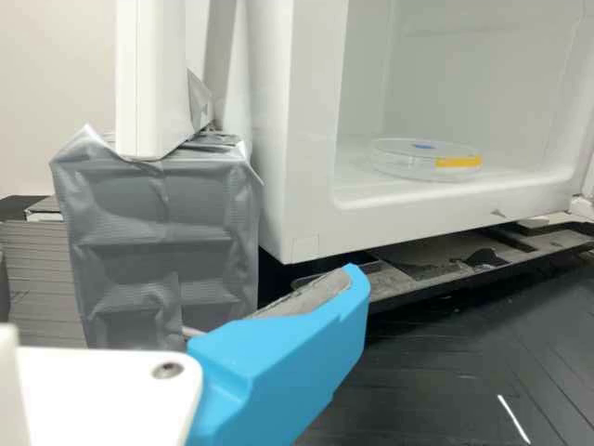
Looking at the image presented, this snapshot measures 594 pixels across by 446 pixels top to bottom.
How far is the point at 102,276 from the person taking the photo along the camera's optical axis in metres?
0.212

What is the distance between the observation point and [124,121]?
19.4cm

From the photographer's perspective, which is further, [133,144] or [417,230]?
[417,230]

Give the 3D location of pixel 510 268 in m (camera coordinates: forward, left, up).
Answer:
(0.317, -0.163, -0.036)

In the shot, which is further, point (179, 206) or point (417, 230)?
point (417, 230)

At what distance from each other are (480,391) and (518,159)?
0.283 metres

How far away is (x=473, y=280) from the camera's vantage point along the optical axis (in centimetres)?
29.8

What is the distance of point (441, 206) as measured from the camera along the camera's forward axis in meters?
0.308

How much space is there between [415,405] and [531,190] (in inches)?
9.38

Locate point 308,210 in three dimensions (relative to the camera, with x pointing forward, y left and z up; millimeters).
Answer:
(249, -5, 8)

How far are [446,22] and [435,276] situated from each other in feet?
1.122

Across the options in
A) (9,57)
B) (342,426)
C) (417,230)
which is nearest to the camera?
(342,426)

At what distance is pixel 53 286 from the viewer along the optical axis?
12.30 inches

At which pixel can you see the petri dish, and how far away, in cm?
(424, 161), 32.9 cm

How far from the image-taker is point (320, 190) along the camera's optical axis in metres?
0.248

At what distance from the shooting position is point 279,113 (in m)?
0.226

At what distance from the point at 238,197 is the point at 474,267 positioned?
0.640 feet

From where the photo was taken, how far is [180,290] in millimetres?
222
